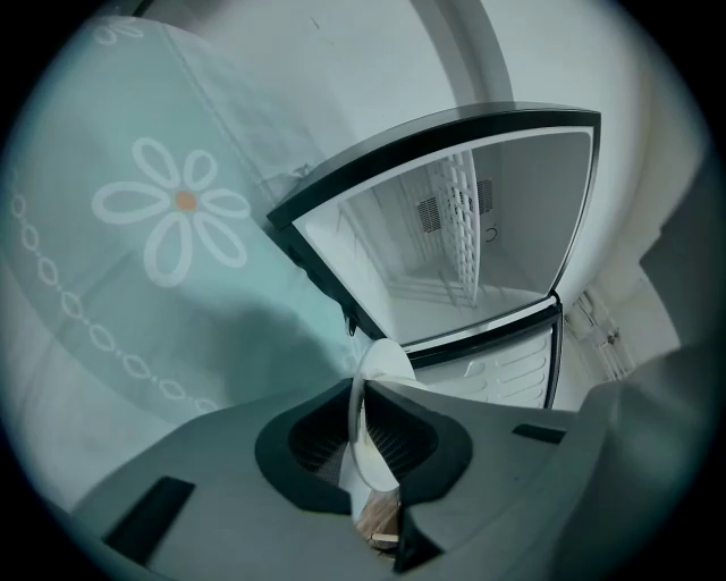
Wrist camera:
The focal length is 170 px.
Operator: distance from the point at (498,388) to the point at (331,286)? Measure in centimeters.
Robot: Roughly 48.3 cm.
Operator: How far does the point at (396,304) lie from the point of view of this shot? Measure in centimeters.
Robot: Roughly 47.9 cm.
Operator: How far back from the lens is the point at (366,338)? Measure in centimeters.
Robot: Roughly 36.5 cm.
